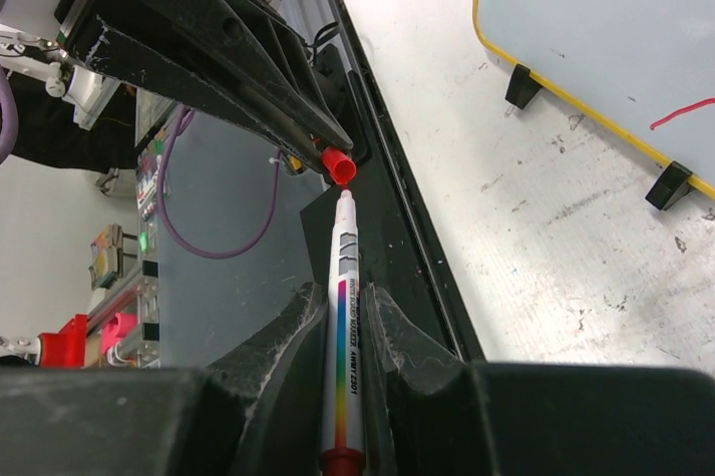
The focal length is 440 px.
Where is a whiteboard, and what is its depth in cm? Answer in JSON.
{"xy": [660, 64], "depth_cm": 25.3}
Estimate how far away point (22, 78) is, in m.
1.292
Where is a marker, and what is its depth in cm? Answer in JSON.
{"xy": [341, 443], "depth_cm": 9.4}
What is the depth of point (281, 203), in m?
0.584
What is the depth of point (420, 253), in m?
0.419
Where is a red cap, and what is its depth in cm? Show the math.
Position in the image: (341, 167)
Endpoints: (323, 151), (351, 179)
Size in pixels = √((351 − 323)² + (179 − 151)²) = 40 px
Real size ≈ 2.1 cm
Distance = focal length × real size / size in pixels = 440 × 2.1 / 40 = 23.1 cm
